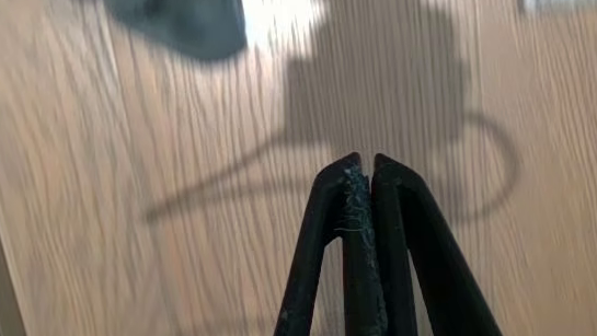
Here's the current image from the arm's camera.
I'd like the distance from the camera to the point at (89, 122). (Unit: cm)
52.4

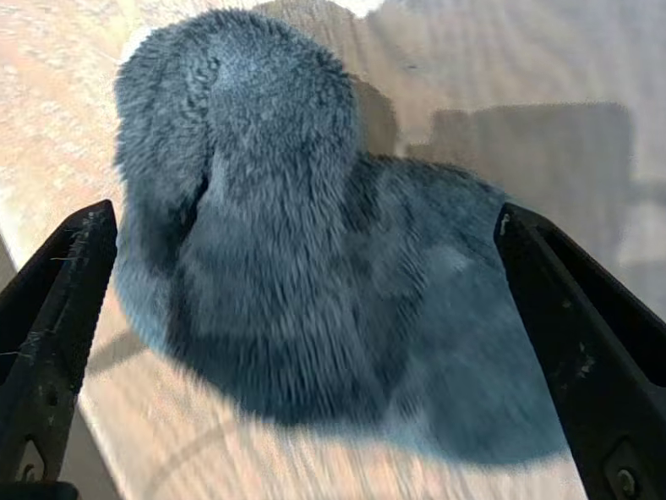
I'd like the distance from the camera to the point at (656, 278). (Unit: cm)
17.3

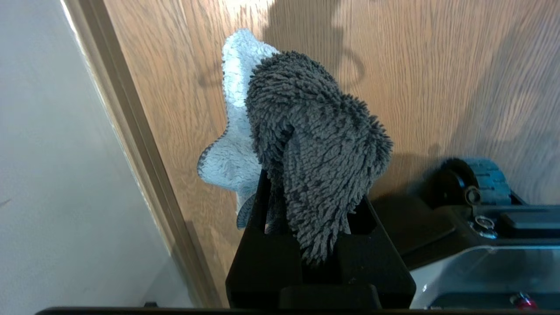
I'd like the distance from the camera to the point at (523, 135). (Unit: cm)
53.6

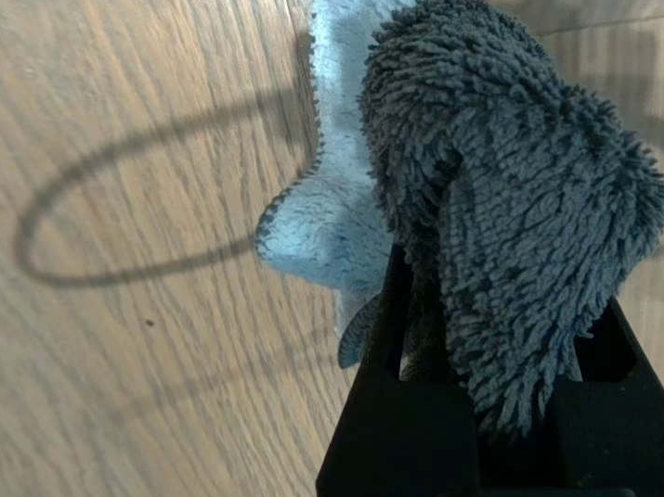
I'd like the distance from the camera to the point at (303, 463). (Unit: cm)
29.3

